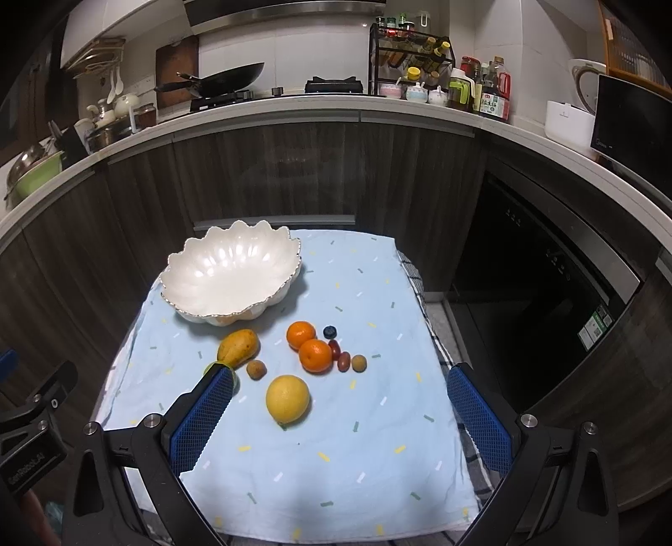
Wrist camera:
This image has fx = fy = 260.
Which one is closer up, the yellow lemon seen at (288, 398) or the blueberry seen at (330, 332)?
yellow lemon
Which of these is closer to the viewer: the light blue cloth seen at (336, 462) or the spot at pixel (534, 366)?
light blue cloth seen at (336, 462)
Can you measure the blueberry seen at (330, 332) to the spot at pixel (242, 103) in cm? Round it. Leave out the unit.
64
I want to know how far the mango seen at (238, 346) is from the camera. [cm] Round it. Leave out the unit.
35
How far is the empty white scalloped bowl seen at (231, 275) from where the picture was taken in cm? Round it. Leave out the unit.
51
